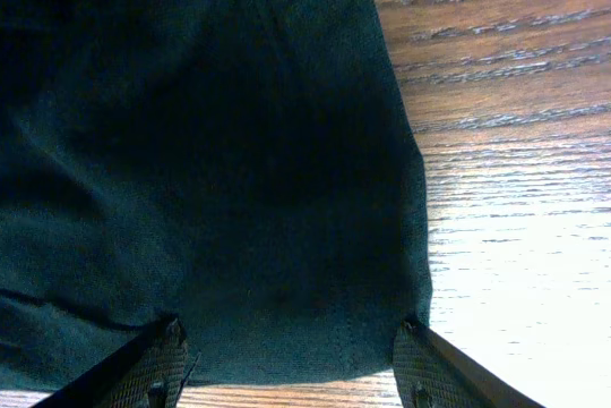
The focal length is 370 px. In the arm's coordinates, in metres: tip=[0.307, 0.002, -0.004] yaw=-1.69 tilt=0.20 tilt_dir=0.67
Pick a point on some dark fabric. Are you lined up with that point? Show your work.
Dark fabric: at (177, 162)
Where the gripper would land: (291, 325)
Gap right in the picture ~ -0.028 m
Gap up in the picture ~ 0.044 m
Picture right, in the arm's axes = (cos(yaw), sin(yaw)) = (cos(-1.69), sin(-1.69)) = (-0.119, -0.993)
Picture up, in the arm's axes = (-sin(yaw), cos(yaw)) = (0.993, -0.119)
Move = gap right * picture right + gap up * picture up = -0.028 * (-0.119, -0.993) + 0.044 * (0.993, -0.119) = (0.047, 0.023) m
New position = tip + move = (0.307, 0.002) + (0.047, 0.023) = (0.354, 0.025) m
Distance to move = sqrt(0.047**2 + 0.023**2) = 0.052 m
Lined up (within 0.02 m)? 0.052 >= 0.02, so no
